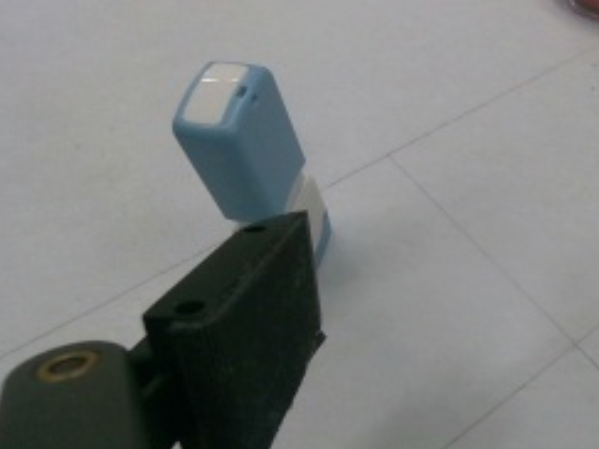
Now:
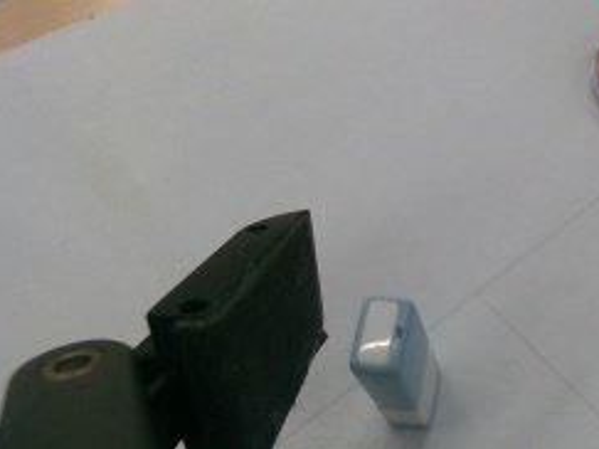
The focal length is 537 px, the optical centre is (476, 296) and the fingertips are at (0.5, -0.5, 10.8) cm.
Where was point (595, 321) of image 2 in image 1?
[521, 190]
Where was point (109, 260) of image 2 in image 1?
out of view
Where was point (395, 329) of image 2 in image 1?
[235, 90]
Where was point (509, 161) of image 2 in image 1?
[443, 35]
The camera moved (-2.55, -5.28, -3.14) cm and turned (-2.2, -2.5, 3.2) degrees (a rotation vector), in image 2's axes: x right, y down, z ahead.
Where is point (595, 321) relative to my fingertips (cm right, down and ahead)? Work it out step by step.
Match in image 1: (521, 190)
Lens distortion: small
Corrected for the turn = (521, 190) rotated by (2.2, 2.5, -3.2) degrees = (539, 165)
Shift in y = 165 - 321 = -156 px
Pixels from centre = 165 - 296 = -131 px
Depth = (focal length × move down - pixels from centre × move ahead) / shift = (537 × (-5.28) - (-131) × (-3.14)) / (-156) = (-2835.36 - 411.34) / (-156) = -3246.7 / (-156) = 20.8 cm
Right of the camera = (x - centre x) × depth / focal length = (595 - 476) × 20.8 / 537 = 4.6 cm
Down from the camera = (y - centre y) × depth / focal length = (321 - 296) × 20.8 / 537 = 1.0 cm
From the fingertips = (right, down, depth) - fingertips = (4.6, 1.0, 20.8) - (0.5, -0.5, 10.8) = (4.1, 1.5, 10.0) cm
Would the fingertips close on that exact spot? no
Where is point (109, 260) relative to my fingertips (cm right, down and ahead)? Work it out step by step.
Match in image 1: out of view, so can't triangulate
Depth ≈ 22.9 cm
Right of the camera ≈ -15.8 cm
Down from the camera ≈ -1.6 cm
From the fingertips = (right, down, depth) - fingertips = (-15.8, -1.6, 22.9) - (0.5, -0.5, 10.8) = (-16.3, -1.1, 12.1) cm
Would the fingertips close on that exact spot? no
